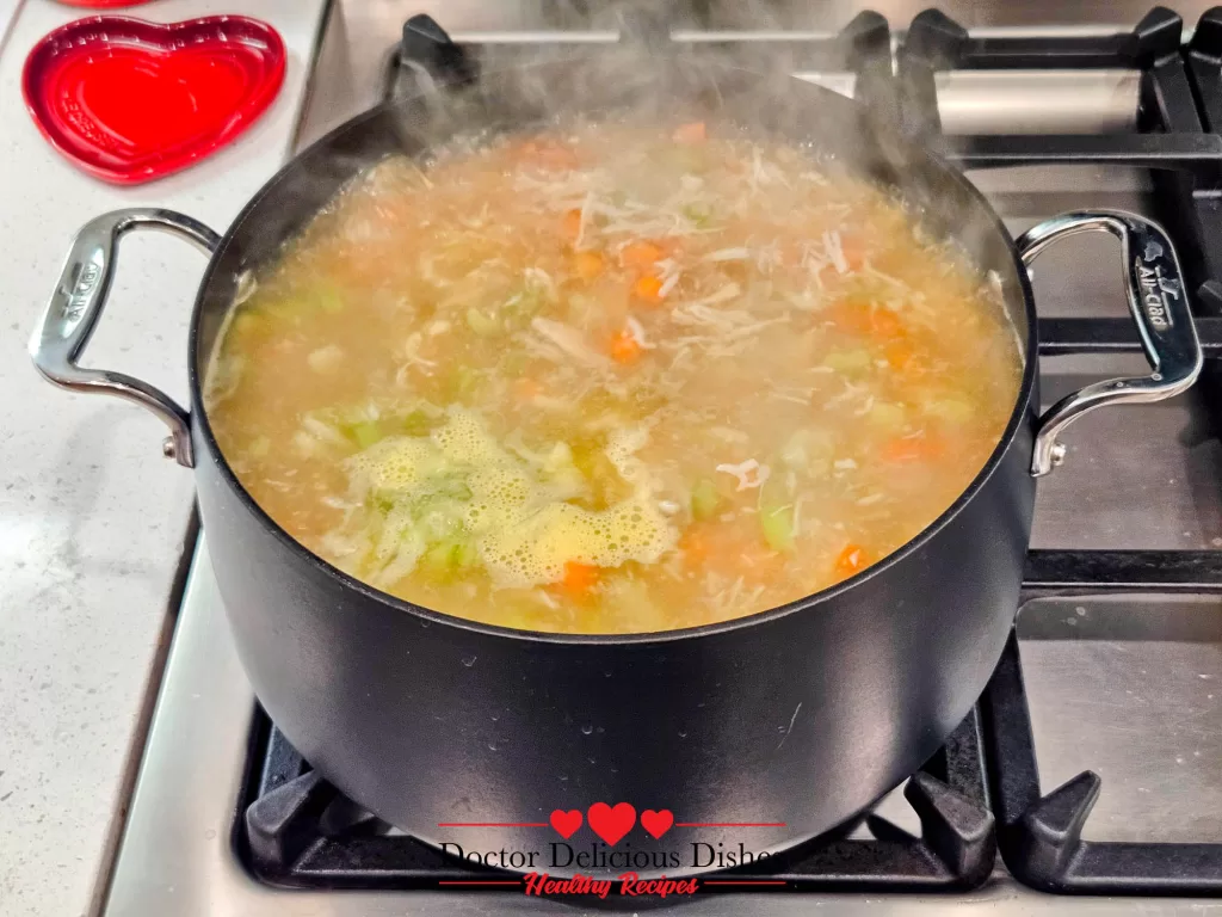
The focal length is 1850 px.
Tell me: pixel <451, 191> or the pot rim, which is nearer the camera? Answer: the pot rim
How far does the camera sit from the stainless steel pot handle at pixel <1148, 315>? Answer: 642 mm
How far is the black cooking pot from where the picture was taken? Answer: 572 mm
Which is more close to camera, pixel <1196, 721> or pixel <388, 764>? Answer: pixel <388, 764>
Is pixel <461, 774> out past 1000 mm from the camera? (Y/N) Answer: N
